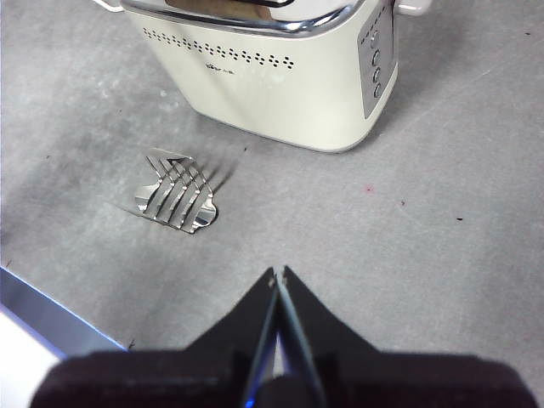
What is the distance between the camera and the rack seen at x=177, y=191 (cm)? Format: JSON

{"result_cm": 46.3}

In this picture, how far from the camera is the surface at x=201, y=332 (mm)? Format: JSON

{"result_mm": 383}

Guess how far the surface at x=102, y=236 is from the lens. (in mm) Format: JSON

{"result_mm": 464}

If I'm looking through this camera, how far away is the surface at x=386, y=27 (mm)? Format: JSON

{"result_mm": 336}

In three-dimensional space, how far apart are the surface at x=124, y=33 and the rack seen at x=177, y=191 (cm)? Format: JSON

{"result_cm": 33.9}

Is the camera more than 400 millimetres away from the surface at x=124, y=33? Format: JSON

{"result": true}

